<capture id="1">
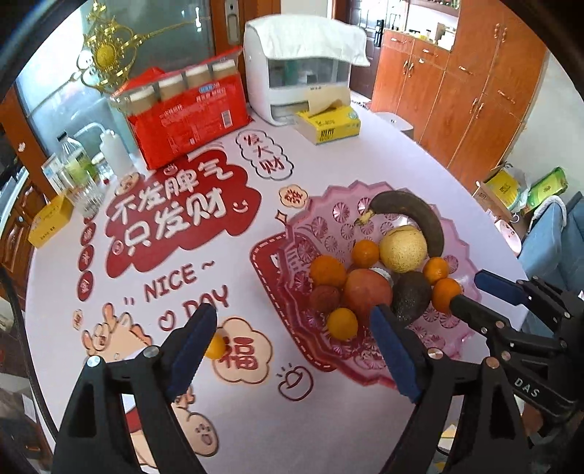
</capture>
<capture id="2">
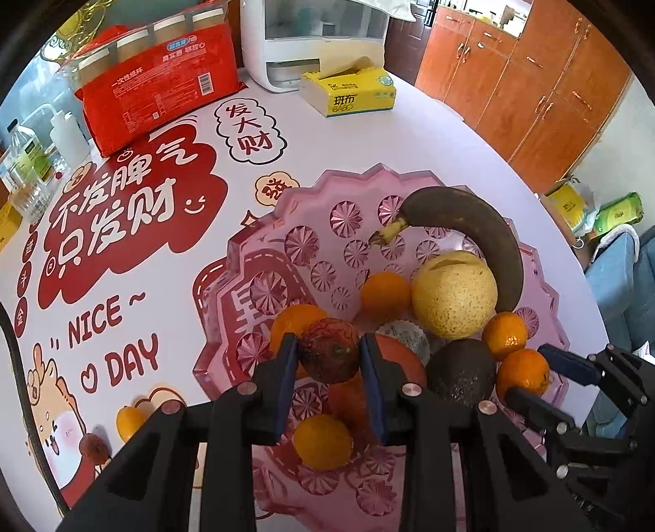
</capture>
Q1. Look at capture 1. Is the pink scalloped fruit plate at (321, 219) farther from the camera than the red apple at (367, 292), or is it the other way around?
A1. pink scalloped fruit plate

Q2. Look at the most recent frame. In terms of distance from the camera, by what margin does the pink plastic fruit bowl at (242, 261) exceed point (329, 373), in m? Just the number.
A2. 0.043

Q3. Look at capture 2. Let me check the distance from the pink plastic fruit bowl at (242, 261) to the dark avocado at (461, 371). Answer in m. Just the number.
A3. 0.157

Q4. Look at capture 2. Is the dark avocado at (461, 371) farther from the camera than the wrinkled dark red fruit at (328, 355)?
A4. Yes.

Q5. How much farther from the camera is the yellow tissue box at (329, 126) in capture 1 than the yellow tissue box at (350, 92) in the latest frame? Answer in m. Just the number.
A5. 0.126

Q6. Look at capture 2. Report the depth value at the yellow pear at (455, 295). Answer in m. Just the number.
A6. 0.147

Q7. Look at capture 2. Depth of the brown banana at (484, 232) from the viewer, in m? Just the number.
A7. 0.174

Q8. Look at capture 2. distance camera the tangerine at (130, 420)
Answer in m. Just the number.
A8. 0.123

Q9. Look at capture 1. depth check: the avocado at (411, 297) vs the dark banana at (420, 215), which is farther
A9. dark banana

